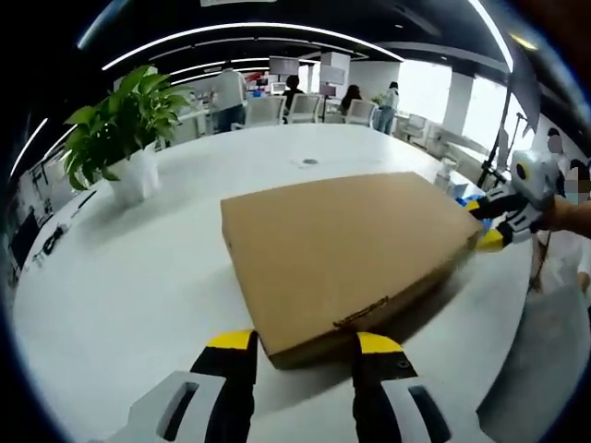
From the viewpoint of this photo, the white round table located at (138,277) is 8.2 inches away.
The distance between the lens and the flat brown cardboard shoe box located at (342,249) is 5.4 inches.
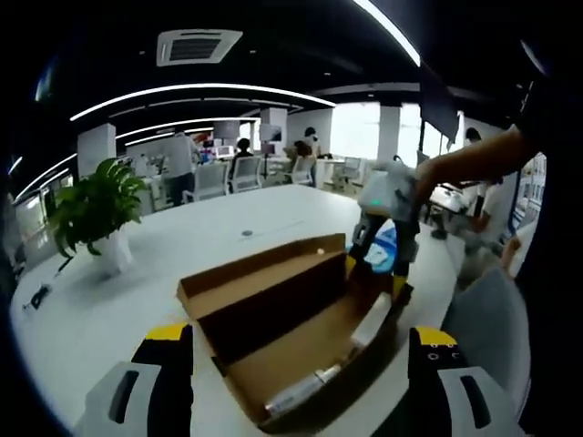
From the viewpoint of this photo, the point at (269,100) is 178.1 inches away.
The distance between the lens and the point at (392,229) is 22.1 inches.
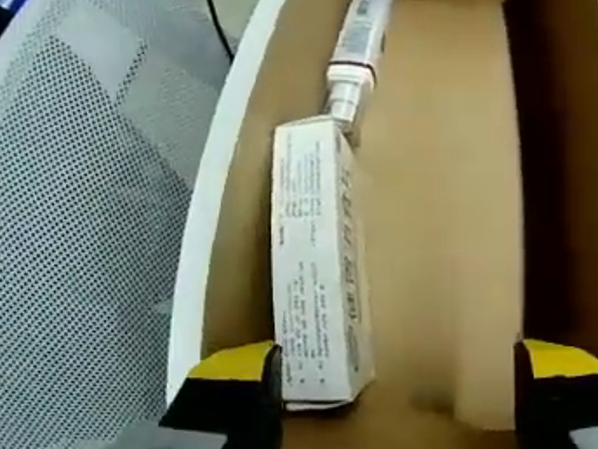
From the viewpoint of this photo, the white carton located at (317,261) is 5.6 inches away.
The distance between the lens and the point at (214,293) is 5.2 inches.
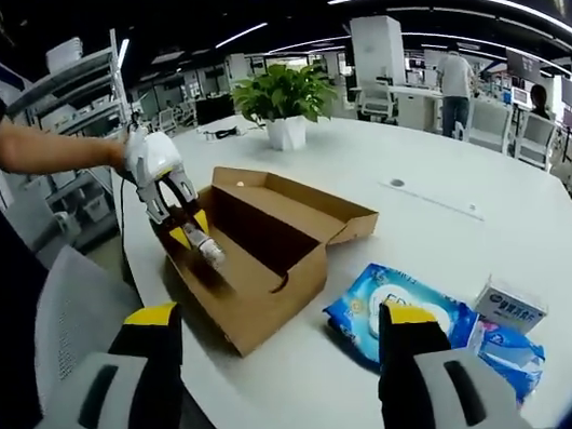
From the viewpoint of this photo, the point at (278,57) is 222.5 inches away.
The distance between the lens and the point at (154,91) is 201.1 inches.
